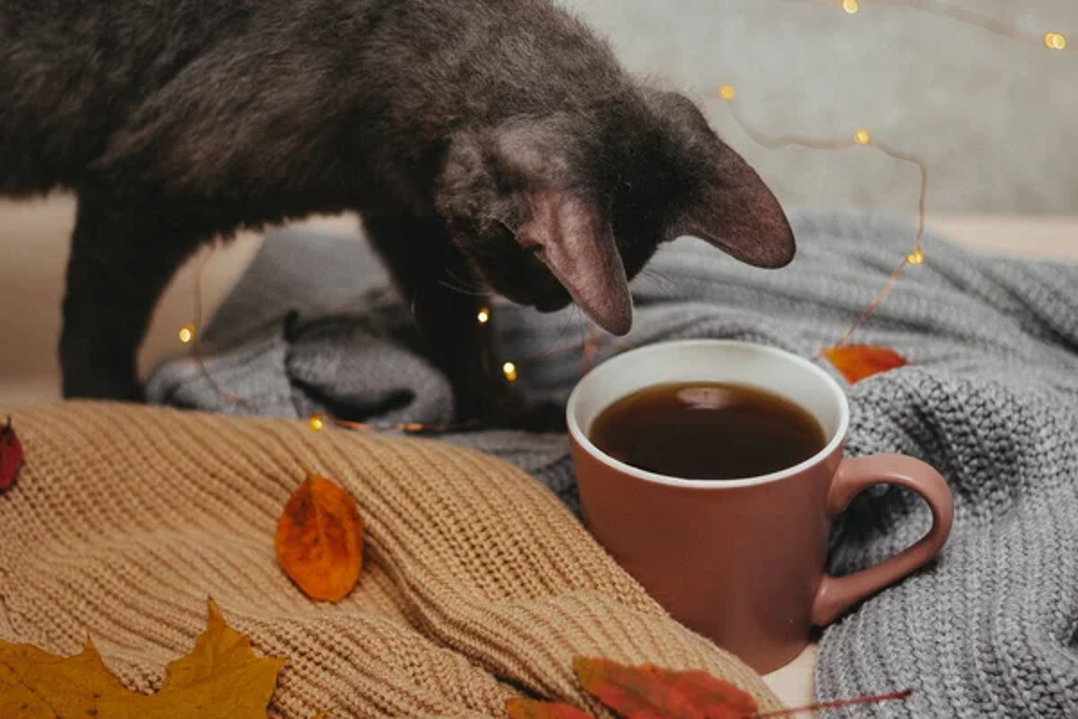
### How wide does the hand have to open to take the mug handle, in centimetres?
3.8

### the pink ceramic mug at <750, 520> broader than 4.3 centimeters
yes

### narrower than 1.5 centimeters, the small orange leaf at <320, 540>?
no

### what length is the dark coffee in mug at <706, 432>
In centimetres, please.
7.6

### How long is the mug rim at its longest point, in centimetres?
8.6

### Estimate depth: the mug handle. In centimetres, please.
54.6

